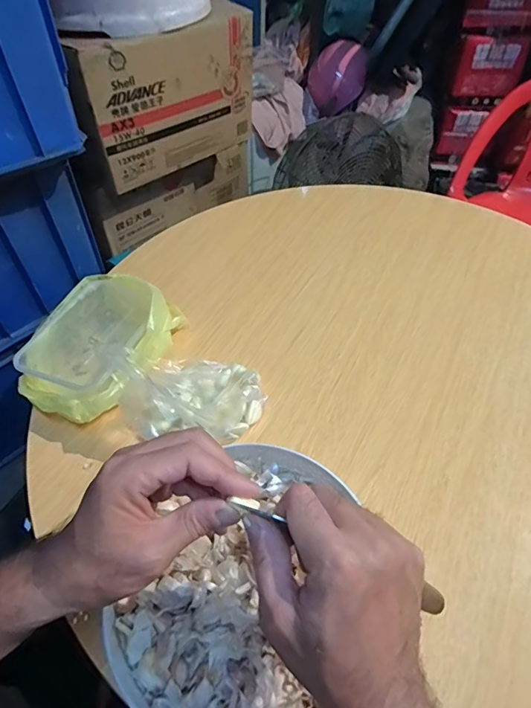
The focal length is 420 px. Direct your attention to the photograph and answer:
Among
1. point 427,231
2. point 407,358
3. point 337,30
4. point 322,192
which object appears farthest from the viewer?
point 337,30

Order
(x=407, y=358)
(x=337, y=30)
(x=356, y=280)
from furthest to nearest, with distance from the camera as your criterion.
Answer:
(x=337, y=30), (x=356, y=280), (x=407, y=358)

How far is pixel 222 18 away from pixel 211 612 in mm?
968

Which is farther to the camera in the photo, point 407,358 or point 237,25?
point 237,25

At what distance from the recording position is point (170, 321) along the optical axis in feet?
1.904

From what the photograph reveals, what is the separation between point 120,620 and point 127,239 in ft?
2.805

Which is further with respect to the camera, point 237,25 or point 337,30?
point 337,30

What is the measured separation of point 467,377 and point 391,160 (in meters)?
1.087

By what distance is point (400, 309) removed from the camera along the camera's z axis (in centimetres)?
64.6

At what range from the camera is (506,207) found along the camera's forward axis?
1.340m

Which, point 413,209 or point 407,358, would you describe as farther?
point 413,209

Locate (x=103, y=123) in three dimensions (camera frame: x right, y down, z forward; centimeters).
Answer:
(-29.9, -42.3, 78.1)

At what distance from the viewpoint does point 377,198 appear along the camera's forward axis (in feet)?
2.771

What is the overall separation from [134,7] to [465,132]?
125.9 cm

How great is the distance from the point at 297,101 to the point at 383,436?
127.9 centimetres

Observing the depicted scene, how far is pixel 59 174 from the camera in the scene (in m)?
0.755

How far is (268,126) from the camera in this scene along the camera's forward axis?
1.378m

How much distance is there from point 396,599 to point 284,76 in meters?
1.519

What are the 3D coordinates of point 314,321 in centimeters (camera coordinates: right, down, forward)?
(7.2, -4.8, 63.1)

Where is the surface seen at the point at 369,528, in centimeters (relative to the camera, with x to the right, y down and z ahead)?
(5.9, 9.9, 24.0)

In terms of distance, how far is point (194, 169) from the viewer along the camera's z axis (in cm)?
106.3

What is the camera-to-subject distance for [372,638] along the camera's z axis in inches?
8.44

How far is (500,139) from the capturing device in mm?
1556
